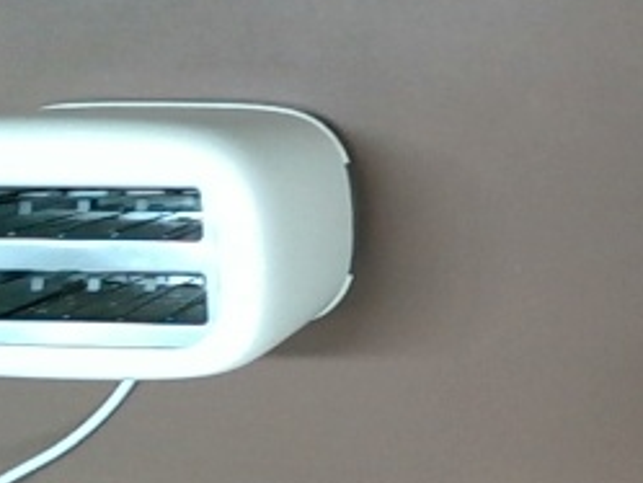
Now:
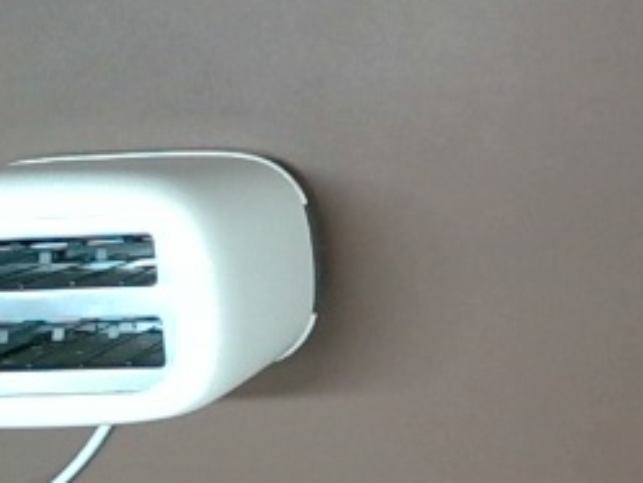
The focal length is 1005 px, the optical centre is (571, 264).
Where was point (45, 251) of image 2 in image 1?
[83, 199]
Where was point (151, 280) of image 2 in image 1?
[193, 235]
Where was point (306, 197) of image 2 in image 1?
[348, 156]
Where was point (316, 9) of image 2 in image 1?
out of view
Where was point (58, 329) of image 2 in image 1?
[92, 279]
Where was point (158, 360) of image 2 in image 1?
[199, 317]
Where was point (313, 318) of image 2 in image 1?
[349, 280]
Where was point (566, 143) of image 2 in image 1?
[615, 114]
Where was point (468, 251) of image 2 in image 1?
[509, 220]
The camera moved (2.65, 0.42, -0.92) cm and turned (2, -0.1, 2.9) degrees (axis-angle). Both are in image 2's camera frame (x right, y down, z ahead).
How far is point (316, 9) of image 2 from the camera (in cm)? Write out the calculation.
In image 1: out of view, so can't triangulate
Depth by eye ≈ 62.5 cm
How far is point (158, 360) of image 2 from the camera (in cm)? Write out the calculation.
In image 1: (199, 317)
Lens distortion: small
With the camera's turn undone = (199, 317) rotated by (-2, 0.1, -2.9) degrees = (204, 371)
Parallax in x = 204 − 158 = 46 px
Pixels from centre = 204 − 571 = -367 px
Depth = (focal length × move right − pixels from centre × move ahead) / parallax = (1005 × 2.65 − (-367) × (-0.92)) / 46 = (2663.25 − 337.64) / 46 = 2325.61 / 46 = 50.6 cm
